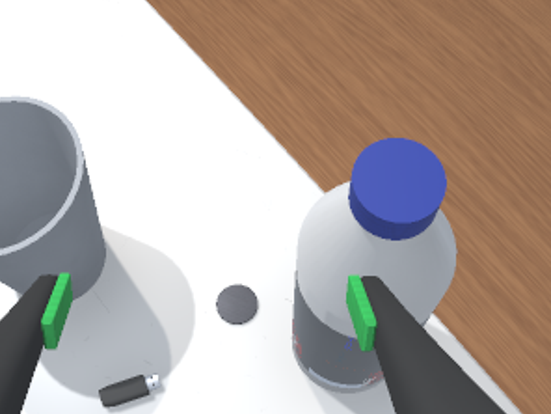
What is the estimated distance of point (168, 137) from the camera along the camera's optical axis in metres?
0.436

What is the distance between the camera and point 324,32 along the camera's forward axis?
57.59 inches

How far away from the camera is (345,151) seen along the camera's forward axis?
1329mm

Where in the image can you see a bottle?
(369,245)

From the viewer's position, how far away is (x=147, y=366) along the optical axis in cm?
37.0

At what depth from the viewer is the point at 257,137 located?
1.426ft

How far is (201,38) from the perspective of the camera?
146.1 centimetres

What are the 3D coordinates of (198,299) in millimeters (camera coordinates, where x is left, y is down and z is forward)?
(43, 52, 387)

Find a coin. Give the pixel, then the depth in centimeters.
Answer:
(237, 304), 38.4 centimeters

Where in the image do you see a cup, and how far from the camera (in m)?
(12, 194), 0.378 m

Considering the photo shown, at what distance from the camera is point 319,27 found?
1.470 meters

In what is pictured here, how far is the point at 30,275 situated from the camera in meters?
0.322

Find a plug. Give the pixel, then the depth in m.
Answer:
[129, 390], 0.355 m
